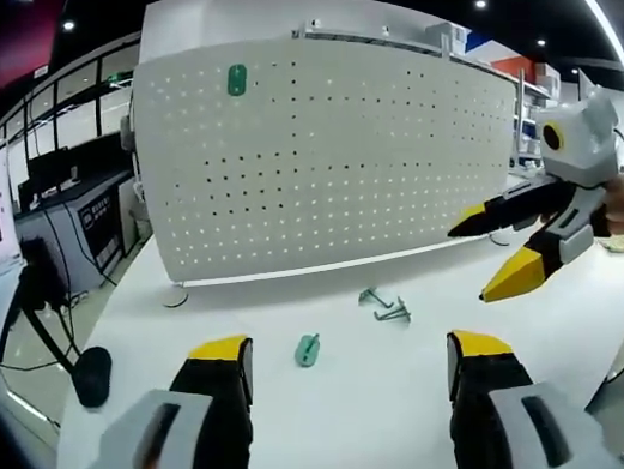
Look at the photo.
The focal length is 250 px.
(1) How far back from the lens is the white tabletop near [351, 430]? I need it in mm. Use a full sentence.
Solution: From the viewpoint of this photo, the white tabletop near [351, 430] is 190mm away.
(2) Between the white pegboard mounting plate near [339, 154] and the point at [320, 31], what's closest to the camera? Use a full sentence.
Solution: The nearer to the camera, of the white pegboard mounting plate near [339, 154] and the point at [320, 31], is the white pegboard mounting plate near [339, 154].
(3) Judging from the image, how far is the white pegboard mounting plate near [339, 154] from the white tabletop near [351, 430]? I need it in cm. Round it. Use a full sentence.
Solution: The real-world distance between the white pegboard mounting plate near [339, 154] and the white tabletop near [351, 430] is approximately 35cm.
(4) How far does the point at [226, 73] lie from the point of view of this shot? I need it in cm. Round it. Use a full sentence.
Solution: The camera sees the point at [226, 73] at a depth of 28cm.
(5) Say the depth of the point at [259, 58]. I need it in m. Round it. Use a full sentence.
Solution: Looking through the camera, the point at [259, 58] is about 0.28m away.
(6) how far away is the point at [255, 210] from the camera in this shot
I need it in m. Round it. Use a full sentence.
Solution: The point at [255, 210] sits 0.38m from the camera.
